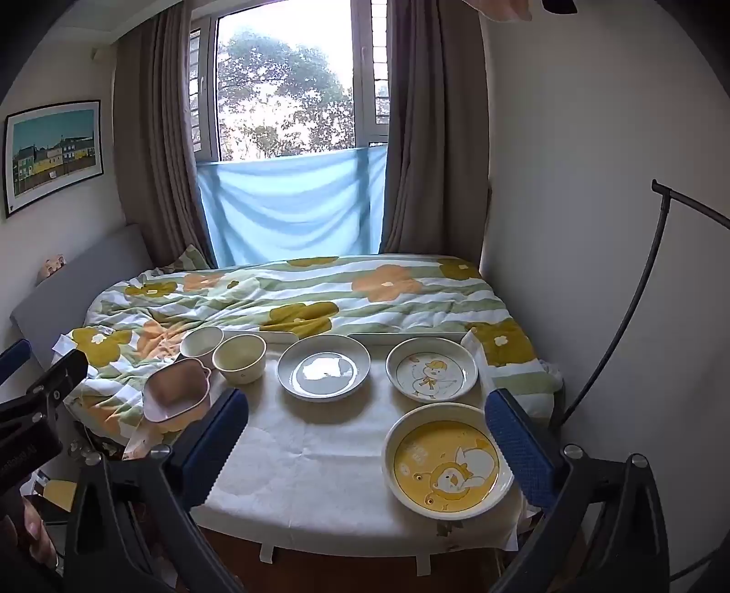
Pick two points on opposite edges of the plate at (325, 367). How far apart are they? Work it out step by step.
True size: about 18.5 cm
Opposite edges: (277, 368), (369, 368)
Apparent size = 369 - 277 = 92 px
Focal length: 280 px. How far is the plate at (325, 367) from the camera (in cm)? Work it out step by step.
Distance from the camera = focal length * true size / apparent size = 280 * 18.5 / 92 = 56.3 cm
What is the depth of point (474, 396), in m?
0.462
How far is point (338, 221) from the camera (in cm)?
163.1
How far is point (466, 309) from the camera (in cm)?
105.8
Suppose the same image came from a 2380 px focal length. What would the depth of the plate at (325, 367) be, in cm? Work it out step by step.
Distance from the camera = focal length * true size / apparent size = 2380 * 18.5 / 92 = 478.6 cm
